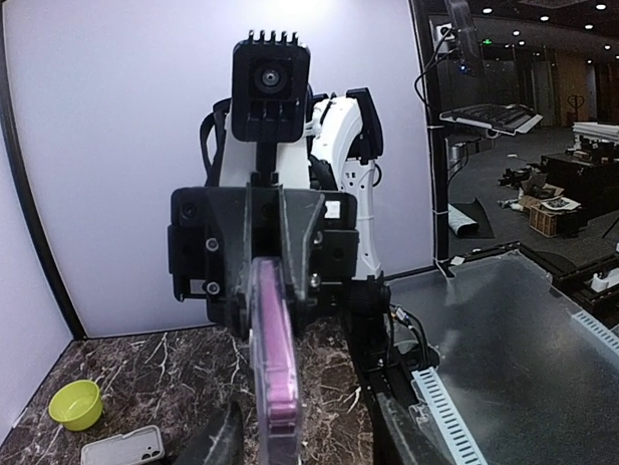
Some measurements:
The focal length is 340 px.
The range from the camera to the phone located at (274, 364) is 7.9 cm.
In this image, the depth of the point at (497, 202) is roughly 340.9 cm.
Seen from the camera, of the point at (48, 327) and the point at (593, 295) the further one is the point at (48, 327).
The 3D distance between the phone located at (274, 364) and the point at (593, 295) comes to 77.6 cm.
In camera coordinates, the point at (536, 301) has a depth of 62.4 cm.
Looking through the camera, the point at (556, 194) is about 277.1 cm away.
